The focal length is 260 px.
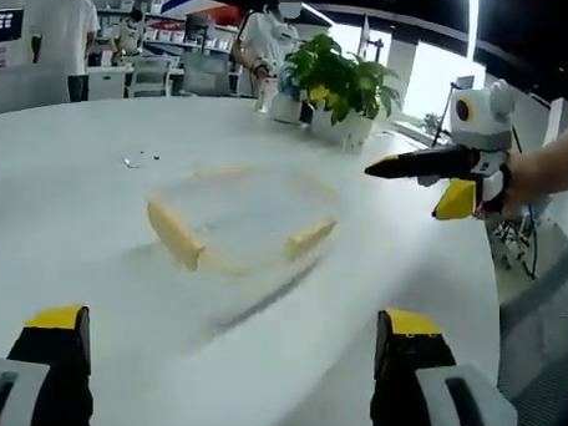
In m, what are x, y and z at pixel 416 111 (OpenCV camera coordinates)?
(2.978, -2.076, 4.924)

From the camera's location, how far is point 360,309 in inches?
9.53

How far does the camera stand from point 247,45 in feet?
4.585

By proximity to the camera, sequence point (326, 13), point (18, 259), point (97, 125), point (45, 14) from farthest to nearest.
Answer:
1. point (326, 13)
2. point (45, 14)
3. point (97, 125)
4. point (18, 259)

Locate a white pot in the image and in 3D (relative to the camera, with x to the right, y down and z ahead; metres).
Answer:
[341, 128], at (0.184, -0.251, 0.769)

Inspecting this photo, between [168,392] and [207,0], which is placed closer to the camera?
[168,392]

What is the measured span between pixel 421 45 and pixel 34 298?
6.545m

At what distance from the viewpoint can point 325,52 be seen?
2.262 feet

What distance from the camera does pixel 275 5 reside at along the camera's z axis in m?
1.318

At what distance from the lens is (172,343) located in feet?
0.531

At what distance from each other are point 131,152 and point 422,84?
604.1 centimetres

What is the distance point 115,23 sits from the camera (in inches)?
143.62

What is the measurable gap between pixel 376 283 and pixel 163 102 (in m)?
0.905

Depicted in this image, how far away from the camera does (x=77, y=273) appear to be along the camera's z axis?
174 millimetres

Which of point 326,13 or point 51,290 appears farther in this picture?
point 326,13

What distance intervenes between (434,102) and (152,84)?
5.289 metres

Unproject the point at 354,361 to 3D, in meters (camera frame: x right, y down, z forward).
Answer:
(0.062, 0.122, 0.188)

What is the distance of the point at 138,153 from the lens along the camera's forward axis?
40.9 cm
